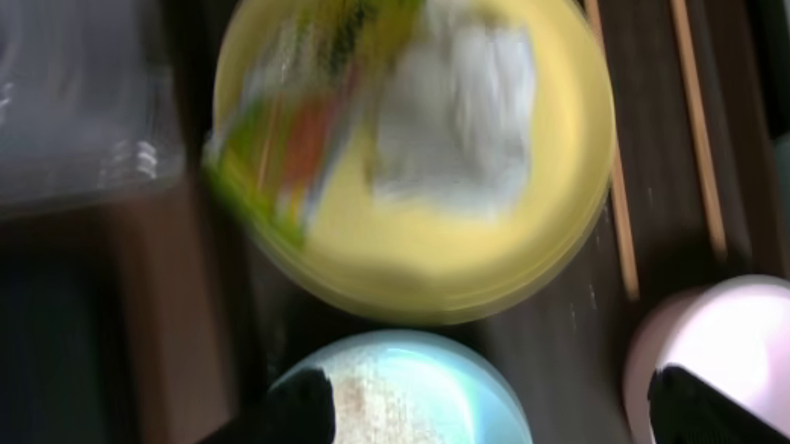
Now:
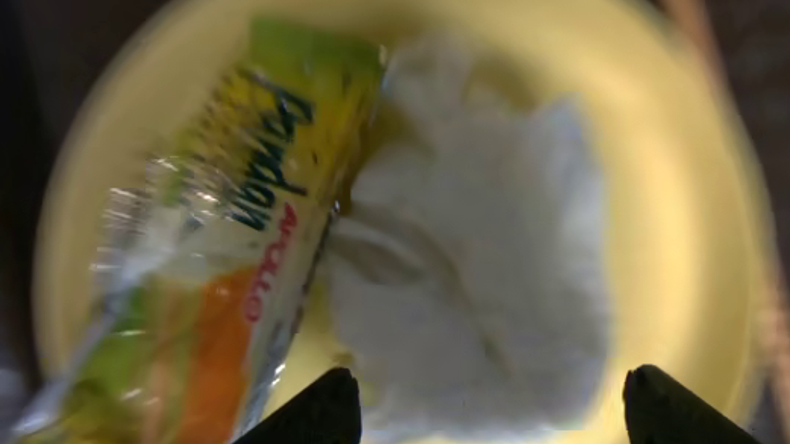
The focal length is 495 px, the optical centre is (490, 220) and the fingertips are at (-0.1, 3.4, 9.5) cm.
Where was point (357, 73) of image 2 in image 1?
out of view
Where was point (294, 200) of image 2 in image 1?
[359, 63]
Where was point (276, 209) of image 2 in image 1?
[347, 65]
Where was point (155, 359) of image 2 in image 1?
[270, 141]
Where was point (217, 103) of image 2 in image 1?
[324, 1]
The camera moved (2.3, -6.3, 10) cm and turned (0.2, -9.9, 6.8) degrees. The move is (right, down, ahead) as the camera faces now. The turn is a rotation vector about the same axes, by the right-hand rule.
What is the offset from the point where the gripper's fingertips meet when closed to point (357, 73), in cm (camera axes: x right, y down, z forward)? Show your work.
In image 1: out of view, so can't triangulate
Estimated depth ≈ 13.8 cm
Right of the camera = (x - centre x) * depth / focal length = (357 - 490) * 13.8 / 495 = -3.7 cm
Down from the camera = (y - centre y) * depth / focal length = (73 - 220) * 13.8 / 495 = -4.1 cm
Offset = (right, down, depth) - fingertips = (-3.7, -4.1, 13.8) - (-0.1, 3.4, 9.5) = (-3.6, -7.5, 4.3) cm
Would closing now pinch that exact spot? no
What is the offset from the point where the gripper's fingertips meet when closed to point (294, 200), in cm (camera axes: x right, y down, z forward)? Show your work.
In image 1: (359, 63)
Lens distortion: small
With the camera's turn undone = (359, 63) rotated by (-0.2, 9.9, -6.8) degrees = (430, 81)
Disparity in x = 430 - 294 = 136 px
Pixels from centre = 430 - 490 = -60 px
Depth = (focal length * move right - pixels from centre * move ahead) / disparity = (495 * 2.3 - (-60) * 10) / 136 = (1138.5 - (-600)) / 136 = 1738.5 / 136 = 12.8 cm
Right of the camera = (x - centre x) * depth / focal length = (294 - 490) * 12.8 / 495 = -5.1 cm
Down from the camera = (y - centre y) * depth / focal length = (200 - 220) * 12.8 / 495 = -0.5 cm
Offset = (right, down, depth) - fingertips = (-5.1, -0.5, 12.8) - (-0.1, 3.4, 9.5) = (-5.0, -3.9, 3.3) cm
Would closing now pinch that exact spot? no
